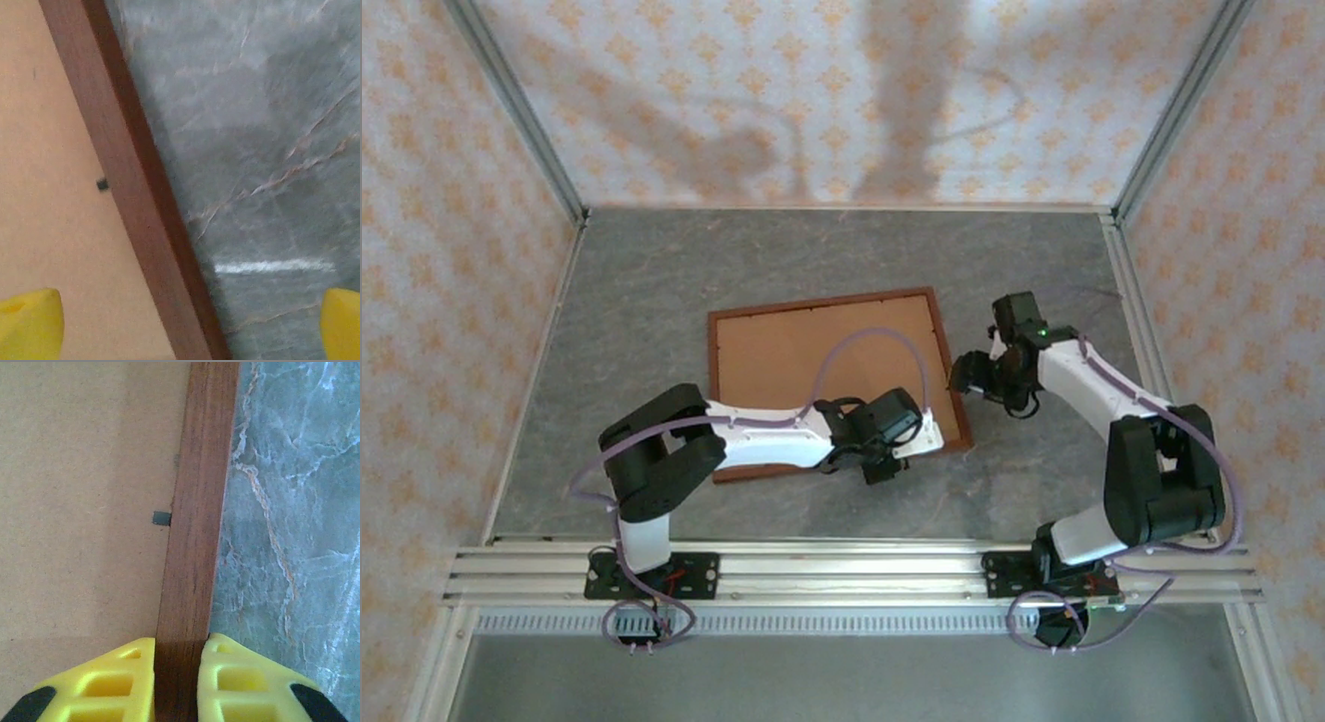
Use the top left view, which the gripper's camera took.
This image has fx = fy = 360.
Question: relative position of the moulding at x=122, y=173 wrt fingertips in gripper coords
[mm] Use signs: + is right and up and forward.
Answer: (-24, 17, 43)

